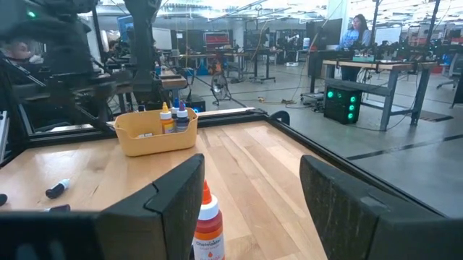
Taken left-right from the claw, the red-capped bottle at (207, 224) is located 1.4 inches left.
Depth-wise, along the approach, the red-capped bottle at (207, 224) lies in front of the fingers by 3.7 inches.
